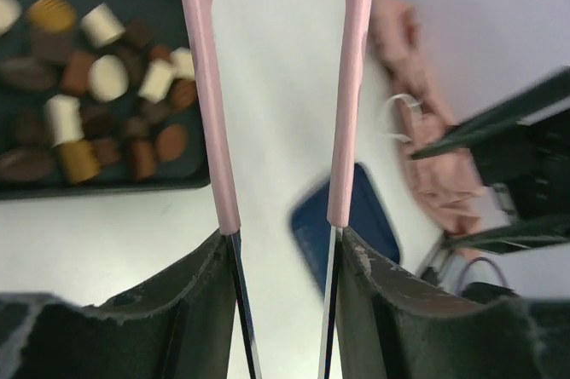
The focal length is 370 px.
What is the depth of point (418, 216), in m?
0.672
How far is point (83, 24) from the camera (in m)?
0.314
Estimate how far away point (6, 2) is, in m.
0.268
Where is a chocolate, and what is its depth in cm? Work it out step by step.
Pixel: (26, 164)
Endpoints: (22, 147), (22, 182)
Size in pixels = 182 - 147 = 35 px
True size ≈ 2.5 cm
Distance from the camera = focal length × true size / size in pixels = 370 × 2.5 / 35 = 26.4 cm
